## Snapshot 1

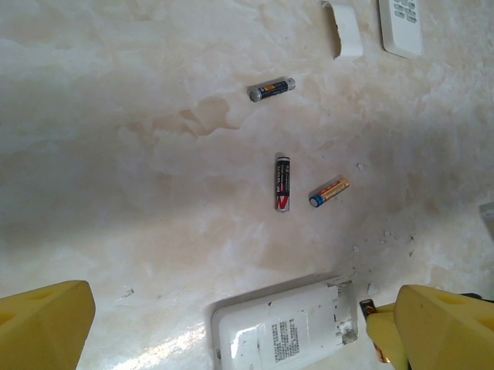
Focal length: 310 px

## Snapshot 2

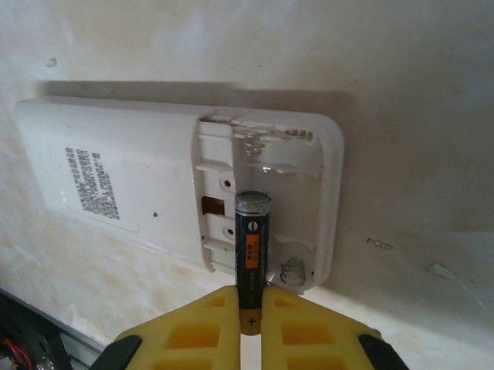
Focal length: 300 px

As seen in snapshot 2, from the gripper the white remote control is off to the left.
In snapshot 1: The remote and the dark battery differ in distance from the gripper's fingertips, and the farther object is the remote.
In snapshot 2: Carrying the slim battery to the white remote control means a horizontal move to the left in the frame.
